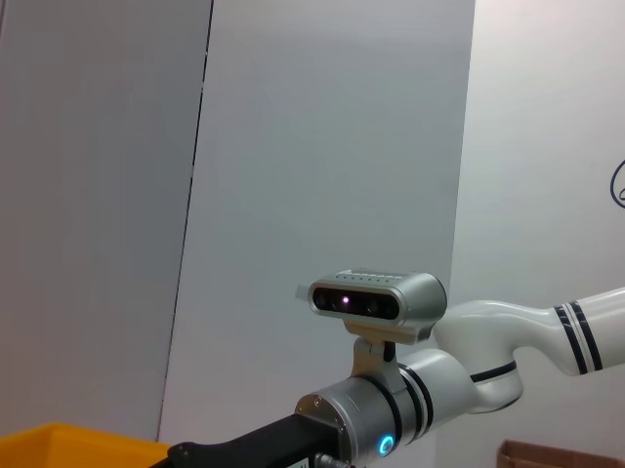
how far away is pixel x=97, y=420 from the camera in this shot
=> Roughly 72.9 cm from the viewpoint.
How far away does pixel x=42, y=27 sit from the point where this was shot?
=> Depth: 58.4 cm.
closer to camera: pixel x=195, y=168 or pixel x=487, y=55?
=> pixel x=195, y=168
